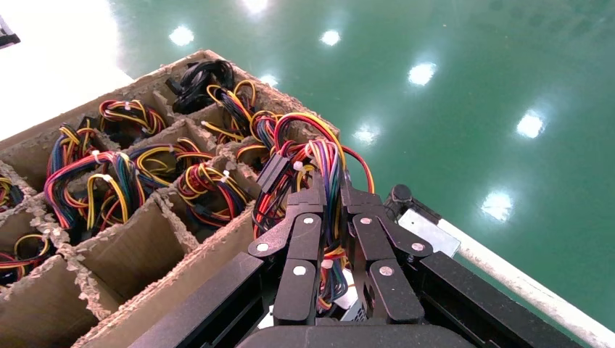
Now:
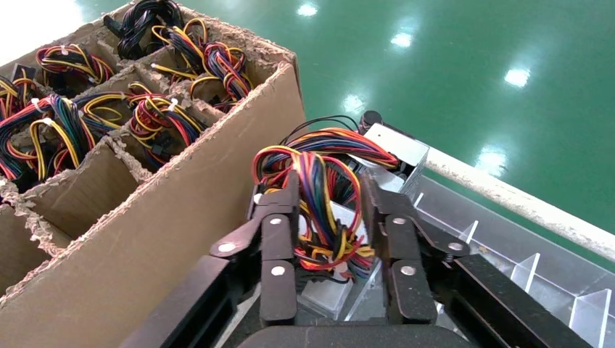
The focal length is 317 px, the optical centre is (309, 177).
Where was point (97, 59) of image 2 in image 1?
[153, 112]
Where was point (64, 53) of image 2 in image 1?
[127, 108]
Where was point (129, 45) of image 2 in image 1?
[184, 102]
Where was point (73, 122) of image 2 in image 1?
[130, 181]
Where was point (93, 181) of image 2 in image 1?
[137, 235]
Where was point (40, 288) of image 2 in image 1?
out of view
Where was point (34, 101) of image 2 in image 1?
[94, 153]
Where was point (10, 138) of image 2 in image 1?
[67, 185]
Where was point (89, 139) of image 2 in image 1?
[141, 197]
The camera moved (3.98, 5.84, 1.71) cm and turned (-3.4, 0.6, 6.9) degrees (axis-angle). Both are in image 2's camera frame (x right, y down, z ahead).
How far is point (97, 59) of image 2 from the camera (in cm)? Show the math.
Match in image 1: (153, 112)
Lens distortion: small
Corrected for the turn = (153, 112) rotated by (3.4, -0.6, -6.9) degrees = (139, 112)
Disparity in y = 112 - 59 = 53 px
Pixels from centre = 112 - 177 = -65 px
Depth = (focal length * move down - pixels from centre * move ahead) / disparity = (317 * 5.84 - (-65) * 1.71) / 53 = (1851.28 - (-111.15)) / 53 = 1962.43 / 53 = 37.0 cm
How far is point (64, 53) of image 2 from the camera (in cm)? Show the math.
Match in image 1: (127, 108)
Lens distortion: small
Corrected for the turn = (127, 108) rotated by (3.4, -0.6, -6.9) degrees = (112, 111)
Disparity in y = 111 - 53 = 58 px
Pixels from centre = 111 - 177 = -66 px
Depth = (focal length * move down - pixels from centre * move ahead) / disparity = (317 * 5.84 - (-66) * 1.71) / 58 = (1851.28 - (-112.86)) / 58 = 1964.14 / 58 = 33.9 cm
